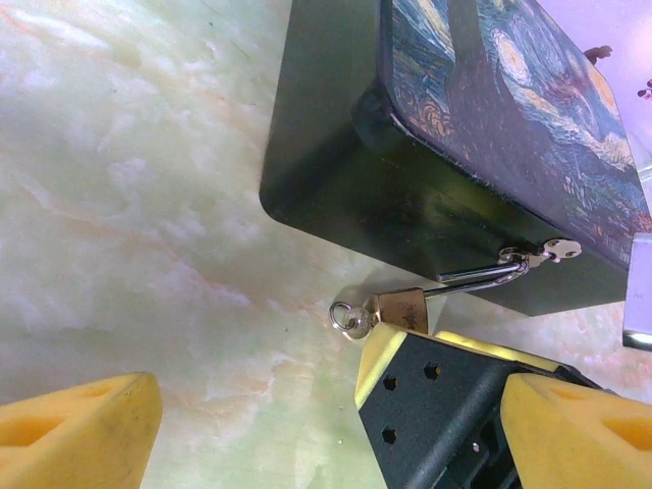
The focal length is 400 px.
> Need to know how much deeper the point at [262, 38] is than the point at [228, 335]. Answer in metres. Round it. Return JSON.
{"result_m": 0.06}
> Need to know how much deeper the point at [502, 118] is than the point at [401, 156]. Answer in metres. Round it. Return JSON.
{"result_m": 0.04}
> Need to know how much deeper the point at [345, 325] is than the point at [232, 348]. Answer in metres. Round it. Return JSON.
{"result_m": 0.04}
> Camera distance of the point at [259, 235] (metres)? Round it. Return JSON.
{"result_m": 0.18}
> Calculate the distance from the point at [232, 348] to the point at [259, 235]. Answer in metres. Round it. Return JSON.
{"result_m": 0.05}
